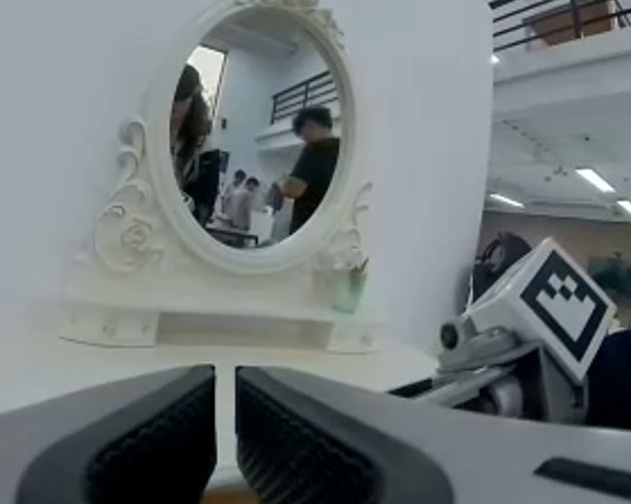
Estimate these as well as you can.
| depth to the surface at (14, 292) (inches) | 20.5 |
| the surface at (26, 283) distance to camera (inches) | 20.8 |
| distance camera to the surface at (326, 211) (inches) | 33.4 |
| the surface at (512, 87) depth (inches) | 123.2 |
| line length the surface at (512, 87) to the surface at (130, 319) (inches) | 154.7 |
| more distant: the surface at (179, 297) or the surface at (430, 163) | surface at (430, 163) |
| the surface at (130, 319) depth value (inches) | 20.5 |
